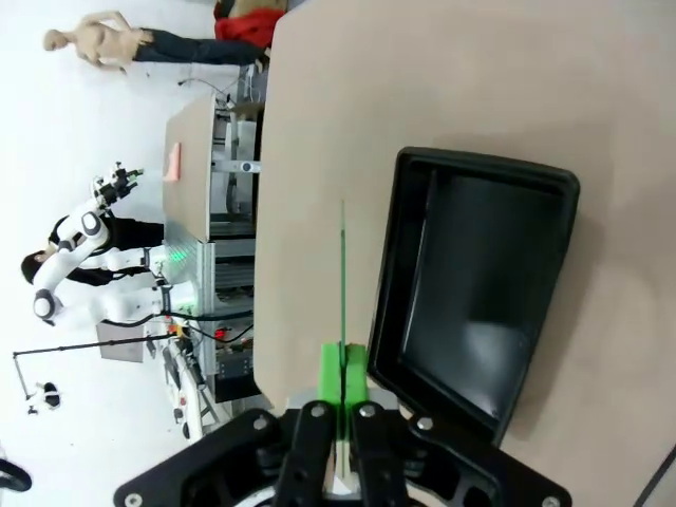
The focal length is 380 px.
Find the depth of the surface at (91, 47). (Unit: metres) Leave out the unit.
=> 1.837
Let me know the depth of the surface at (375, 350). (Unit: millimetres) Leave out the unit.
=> 309
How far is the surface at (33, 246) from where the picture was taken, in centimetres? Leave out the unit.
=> 223.8
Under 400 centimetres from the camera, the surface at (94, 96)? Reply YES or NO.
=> YES
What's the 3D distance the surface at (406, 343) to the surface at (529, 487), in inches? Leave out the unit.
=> 9.6
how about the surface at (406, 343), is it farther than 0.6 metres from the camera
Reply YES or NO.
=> NO
